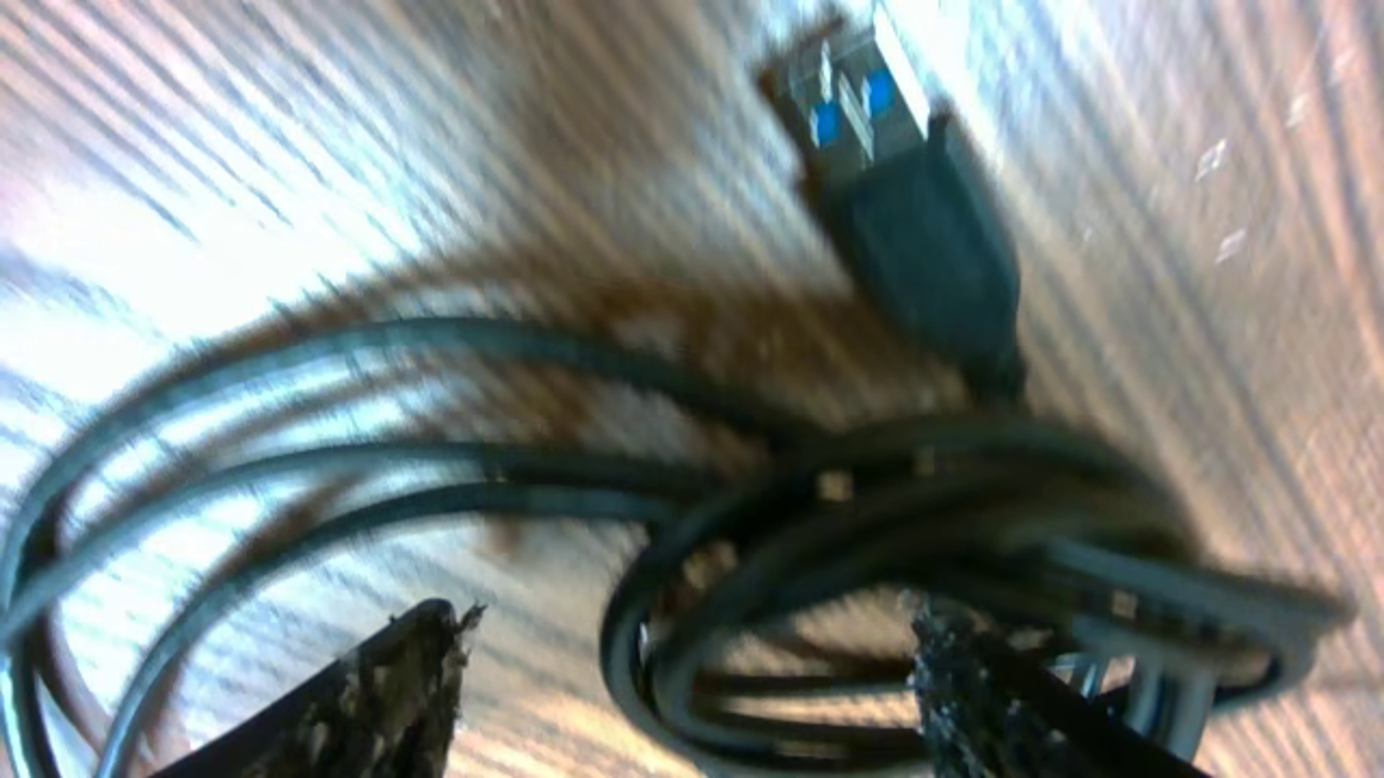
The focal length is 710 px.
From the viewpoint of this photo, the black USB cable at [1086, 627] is 9 cm away.
